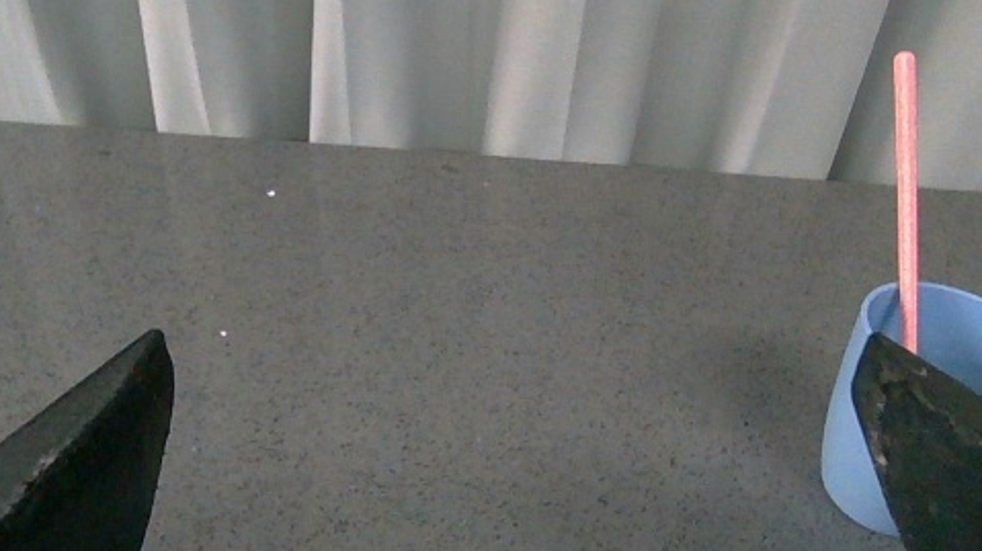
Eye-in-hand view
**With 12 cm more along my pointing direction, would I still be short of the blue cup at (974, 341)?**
yes

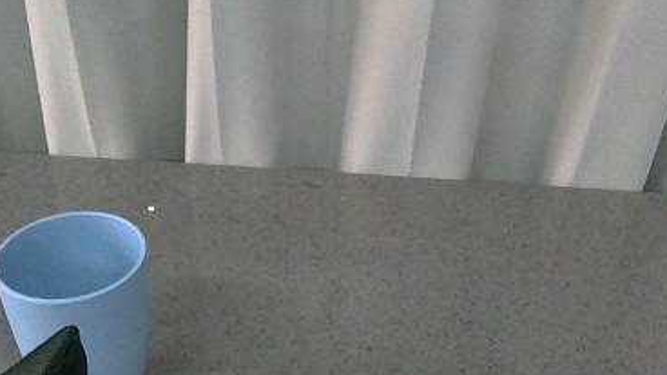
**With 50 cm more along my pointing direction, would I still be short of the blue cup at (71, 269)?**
no

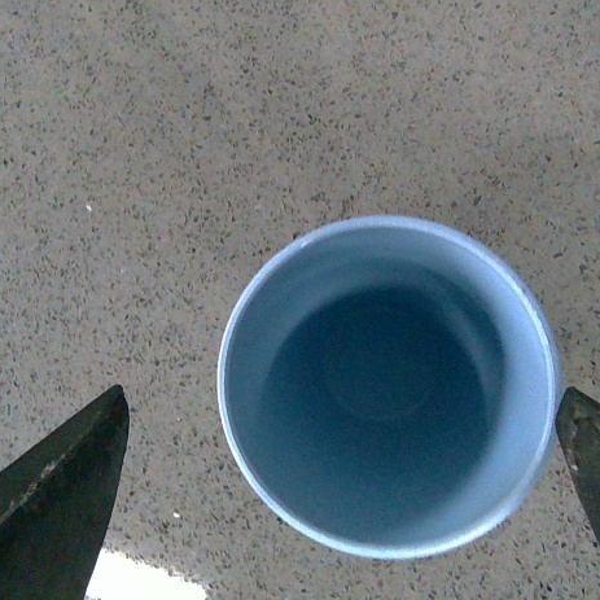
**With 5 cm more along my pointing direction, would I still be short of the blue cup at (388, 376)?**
yes

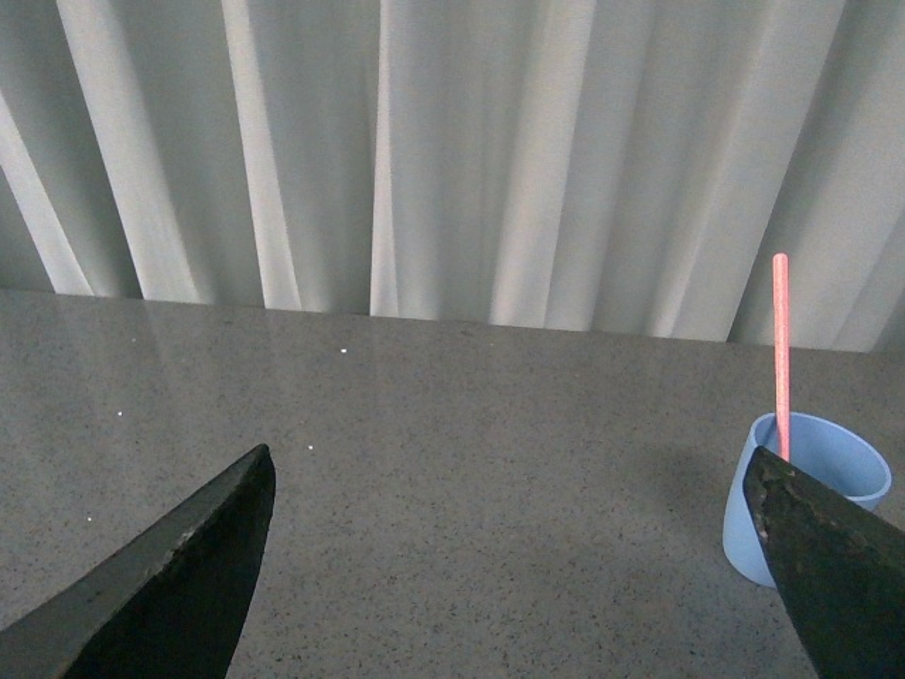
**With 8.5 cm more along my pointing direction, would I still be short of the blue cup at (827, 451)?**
yes

